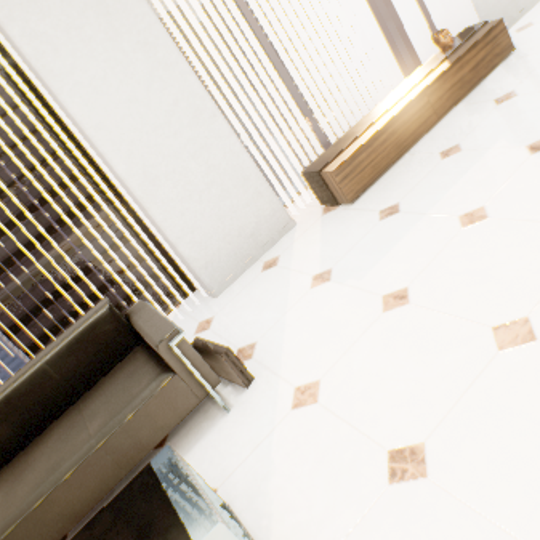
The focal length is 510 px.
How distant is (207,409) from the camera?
318 centimetres

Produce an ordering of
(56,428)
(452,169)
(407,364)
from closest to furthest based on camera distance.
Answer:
(407,364) → (56,428) → (452,169)

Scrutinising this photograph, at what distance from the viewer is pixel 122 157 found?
3.82 metres

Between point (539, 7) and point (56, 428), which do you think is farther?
point (539, 7)

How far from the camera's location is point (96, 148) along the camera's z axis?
3.73m

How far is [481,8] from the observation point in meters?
5.33

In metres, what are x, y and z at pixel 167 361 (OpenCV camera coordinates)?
(-0.57, 0.49, 2.82)

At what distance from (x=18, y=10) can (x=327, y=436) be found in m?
3.36

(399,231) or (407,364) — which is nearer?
(407,364)

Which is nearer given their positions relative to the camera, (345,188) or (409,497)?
(409,497)

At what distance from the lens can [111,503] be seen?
7.27ft

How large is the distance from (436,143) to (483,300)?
2122 millimetres

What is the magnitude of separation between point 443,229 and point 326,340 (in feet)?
3.38

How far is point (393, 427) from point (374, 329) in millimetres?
683

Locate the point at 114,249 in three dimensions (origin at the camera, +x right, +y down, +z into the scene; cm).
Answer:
(-1843, -260, 5959)

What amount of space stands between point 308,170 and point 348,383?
7.42ft

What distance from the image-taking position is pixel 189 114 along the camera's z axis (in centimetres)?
402

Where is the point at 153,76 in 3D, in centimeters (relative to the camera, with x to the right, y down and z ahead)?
(-91, -151, 383)

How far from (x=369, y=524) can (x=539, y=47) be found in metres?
4.51

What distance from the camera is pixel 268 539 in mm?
2222

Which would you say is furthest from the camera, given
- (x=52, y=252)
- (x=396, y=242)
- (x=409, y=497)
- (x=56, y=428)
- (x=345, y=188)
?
(x=52, y=252)

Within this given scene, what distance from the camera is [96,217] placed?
58045 mm

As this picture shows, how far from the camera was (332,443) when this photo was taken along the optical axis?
95.6 inches
